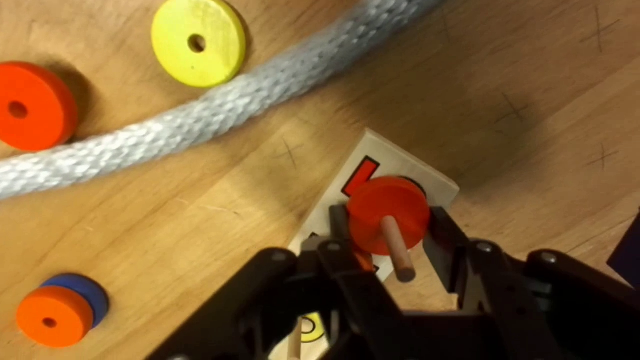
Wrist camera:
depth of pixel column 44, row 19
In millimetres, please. 154 mm
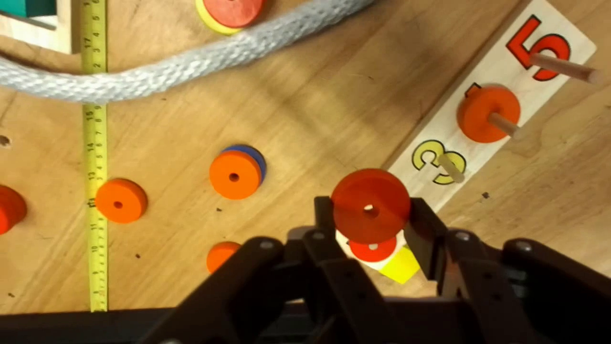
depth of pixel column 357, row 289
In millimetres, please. 91 mm
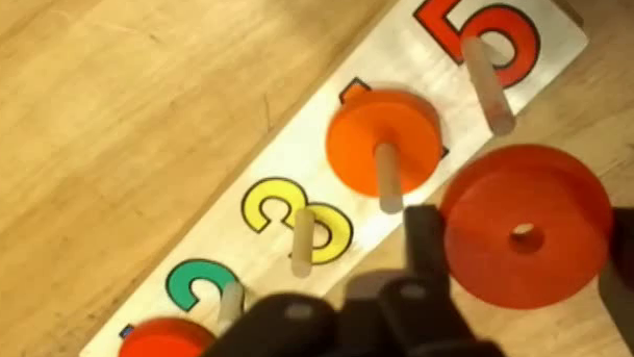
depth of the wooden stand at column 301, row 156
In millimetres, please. 252 mm
